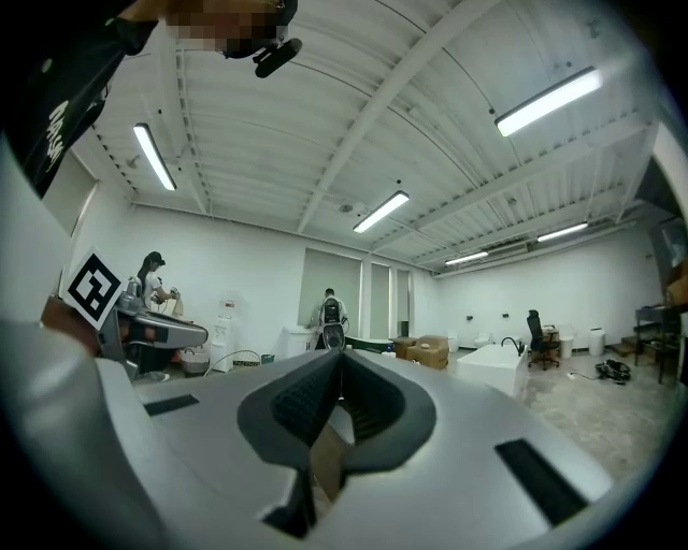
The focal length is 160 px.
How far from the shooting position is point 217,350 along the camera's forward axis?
195.4cm

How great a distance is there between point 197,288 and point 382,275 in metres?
4.244

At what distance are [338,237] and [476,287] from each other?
4170 mm

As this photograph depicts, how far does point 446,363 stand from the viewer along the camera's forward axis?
2.851m

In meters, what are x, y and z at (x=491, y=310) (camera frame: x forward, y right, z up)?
(3.429, 3.976, -1.096)

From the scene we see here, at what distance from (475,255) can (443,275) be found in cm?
155.9

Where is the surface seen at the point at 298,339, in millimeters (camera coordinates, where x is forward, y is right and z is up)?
(2505, -784, -1154)

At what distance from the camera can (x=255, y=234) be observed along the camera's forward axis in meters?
3.006

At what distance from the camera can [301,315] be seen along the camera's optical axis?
124.47 inches

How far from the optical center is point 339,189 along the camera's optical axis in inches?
87.85

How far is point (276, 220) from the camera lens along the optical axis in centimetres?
306.2

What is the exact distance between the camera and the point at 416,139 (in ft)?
4.376

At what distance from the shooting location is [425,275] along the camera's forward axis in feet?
16.474

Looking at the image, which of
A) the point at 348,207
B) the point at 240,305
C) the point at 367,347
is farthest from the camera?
the point at 367,347

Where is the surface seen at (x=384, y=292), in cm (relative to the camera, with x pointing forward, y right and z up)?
(430.1, 105.8, -60.0)

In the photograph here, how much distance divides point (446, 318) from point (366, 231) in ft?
12.738

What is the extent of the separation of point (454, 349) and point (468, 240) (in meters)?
3.161

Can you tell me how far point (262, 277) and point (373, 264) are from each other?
2.773m

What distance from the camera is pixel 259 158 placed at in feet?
5.392

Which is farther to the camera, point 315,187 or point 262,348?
point 262,348

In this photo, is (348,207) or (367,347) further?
(367,347)

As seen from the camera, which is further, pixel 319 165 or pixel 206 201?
pixel 206 201

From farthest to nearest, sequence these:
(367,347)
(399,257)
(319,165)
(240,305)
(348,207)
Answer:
(399,257), (367,347), (240,305), (348,207), (319,165)
